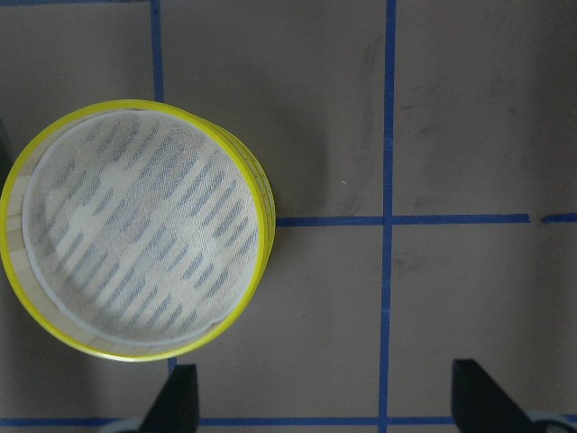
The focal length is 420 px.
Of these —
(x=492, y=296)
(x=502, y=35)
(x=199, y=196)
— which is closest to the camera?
(x=199, y=196)

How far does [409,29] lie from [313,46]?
0.328 feet

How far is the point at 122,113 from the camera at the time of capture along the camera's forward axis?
1.106 ft

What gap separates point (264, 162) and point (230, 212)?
99 millimetres

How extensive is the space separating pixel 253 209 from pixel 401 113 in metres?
0.19

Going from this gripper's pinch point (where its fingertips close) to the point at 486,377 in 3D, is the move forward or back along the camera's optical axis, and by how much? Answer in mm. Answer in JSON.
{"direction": "back", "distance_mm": 30}

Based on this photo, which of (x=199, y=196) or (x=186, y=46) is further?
(x=186, y=46)

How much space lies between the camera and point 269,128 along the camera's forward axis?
17.40 inches

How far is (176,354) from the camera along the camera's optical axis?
0.35m

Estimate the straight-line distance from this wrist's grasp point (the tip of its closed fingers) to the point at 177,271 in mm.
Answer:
245

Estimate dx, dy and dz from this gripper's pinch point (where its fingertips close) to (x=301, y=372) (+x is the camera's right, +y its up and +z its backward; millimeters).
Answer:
(-2, -123, -321)

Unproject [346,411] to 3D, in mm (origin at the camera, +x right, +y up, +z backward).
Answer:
(61, -231, -486)

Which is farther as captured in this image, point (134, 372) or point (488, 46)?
point (134, 372)

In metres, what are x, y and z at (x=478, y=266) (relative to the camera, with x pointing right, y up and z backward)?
(0.203, -0.058, -0.459)

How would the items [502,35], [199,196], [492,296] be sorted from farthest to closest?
1. [492,296]
2. [502,35]
3. [199,196]

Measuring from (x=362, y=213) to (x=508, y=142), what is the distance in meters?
0.17

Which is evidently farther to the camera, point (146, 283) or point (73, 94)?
point (73, 94)

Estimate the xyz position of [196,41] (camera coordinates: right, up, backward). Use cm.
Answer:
(-10.1, 17.9, -43.1)

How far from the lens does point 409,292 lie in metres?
0.46

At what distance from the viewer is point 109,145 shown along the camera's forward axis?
1.176ft

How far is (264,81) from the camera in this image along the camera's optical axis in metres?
0.43

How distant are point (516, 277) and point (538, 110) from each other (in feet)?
0.59

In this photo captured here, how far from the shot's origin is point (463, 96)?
1.424 ft

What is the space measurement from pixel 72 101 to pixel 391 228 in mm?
369

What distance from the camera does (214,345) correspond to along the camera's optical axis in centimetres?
47.7

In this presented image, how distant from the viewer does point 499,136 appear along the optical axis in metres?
0.44

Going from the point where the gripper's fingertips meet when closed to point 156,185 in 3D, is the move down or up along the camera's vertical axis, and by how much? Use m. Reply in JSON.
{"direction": "up", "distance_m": 0.085}
